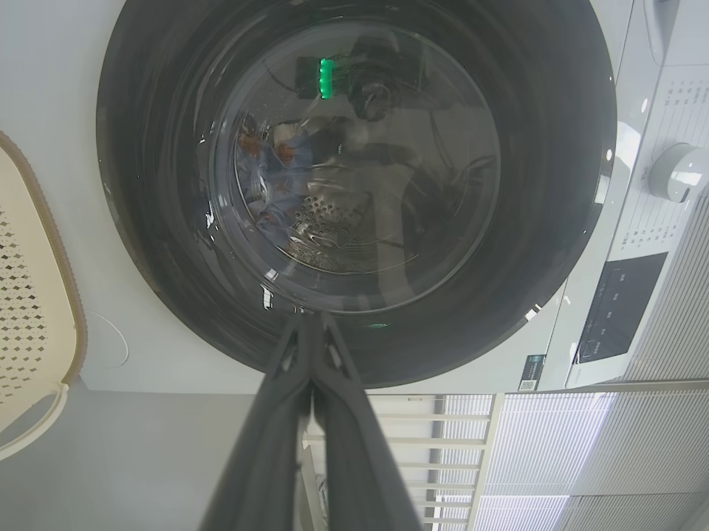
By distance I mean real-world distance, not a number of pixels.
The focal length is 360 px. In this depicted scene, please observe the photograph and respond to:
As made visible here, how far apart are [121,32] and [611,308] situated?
0.57m

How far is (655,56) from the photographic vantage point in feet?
1.02

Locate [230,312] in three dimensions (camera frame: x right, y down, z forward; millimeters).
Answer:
(-142, 55, 403)

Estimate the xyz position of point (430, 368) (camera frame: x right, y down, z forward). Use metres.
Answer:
(0.087, 0.120, 0.428)

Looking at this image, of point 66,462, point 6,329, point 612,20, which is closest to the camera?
point 612,20

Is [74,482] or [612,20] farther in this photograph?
[74,482]

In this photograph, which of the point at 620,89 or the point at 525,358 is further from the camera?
the point at 525,358

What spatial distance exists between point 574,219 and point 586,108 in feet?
0.32

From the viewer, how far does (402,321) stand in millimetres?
421

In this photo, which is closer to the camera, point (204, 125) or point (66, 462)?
point (204, 125)

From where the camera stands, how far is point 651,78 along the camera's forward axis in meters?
0.32

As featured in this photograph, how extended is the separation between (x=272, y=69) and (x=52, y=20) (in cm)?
21.0

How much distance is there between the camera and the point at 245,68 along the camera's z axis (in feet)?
1.06

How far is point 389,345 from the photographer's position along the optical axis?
0.43 meters

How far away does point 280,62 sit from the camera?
1.067 feet

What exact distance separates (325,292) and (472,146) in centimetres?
22.7

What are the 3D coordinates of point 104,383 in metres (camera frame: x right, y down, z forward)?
(-0.386, 0.184, 0.518)

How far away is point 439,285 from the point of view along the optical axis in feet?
1.35

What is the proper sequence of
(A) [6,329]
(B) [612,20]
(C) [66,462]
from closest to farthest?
(B) [612,20], (A) [6,329], (C) [66,462]

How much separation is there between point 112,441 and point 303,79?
0.70 m

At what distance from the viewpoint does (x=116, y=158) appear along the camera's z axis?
0.32 metres

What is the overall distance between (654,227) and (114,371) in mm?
709

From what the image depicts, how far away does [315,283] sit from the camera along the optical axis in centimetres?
44.3
